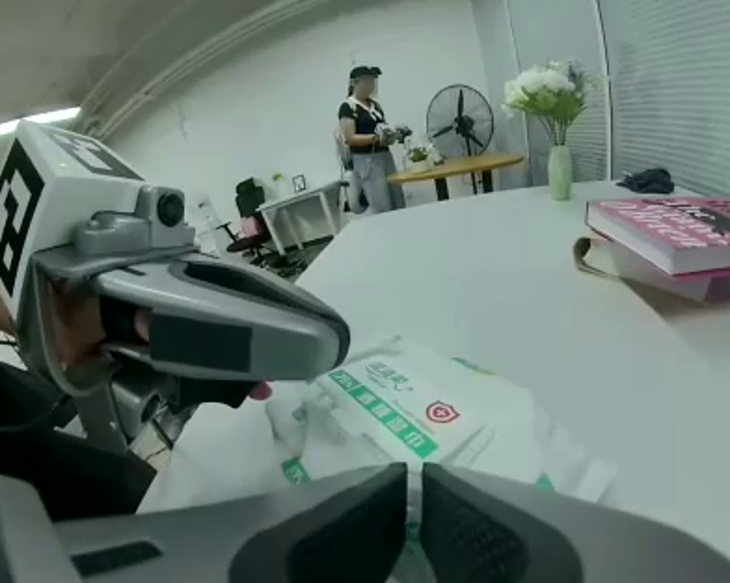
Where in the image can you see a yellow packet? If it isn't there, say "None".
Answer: None
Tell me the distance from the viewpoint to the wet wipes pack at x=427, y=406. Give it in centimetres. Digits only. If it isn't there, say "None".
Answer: 13.5
